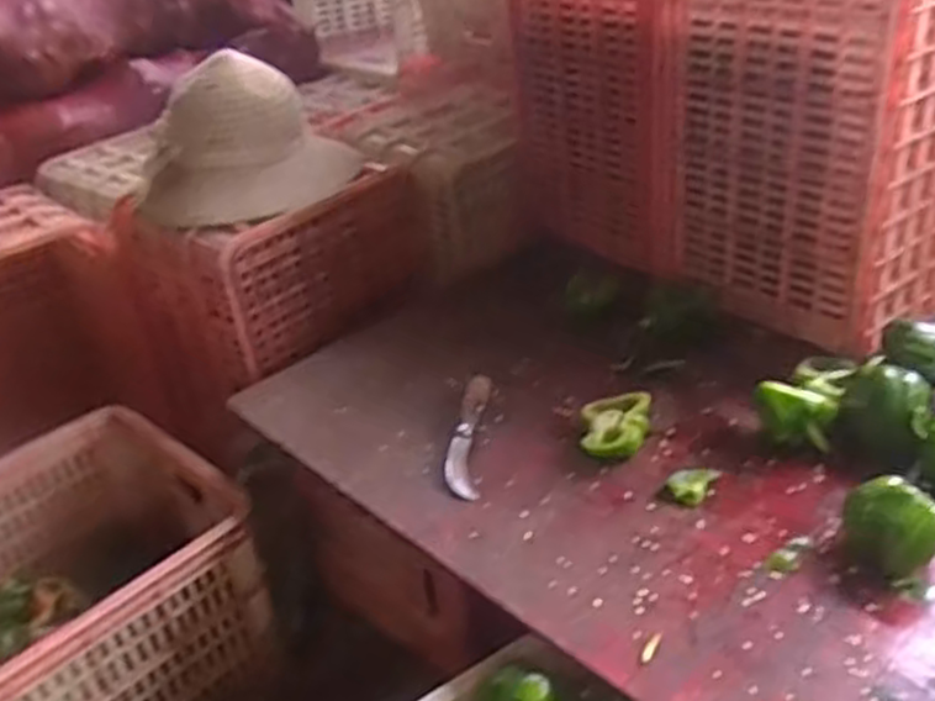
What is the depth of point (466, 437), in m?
0.966
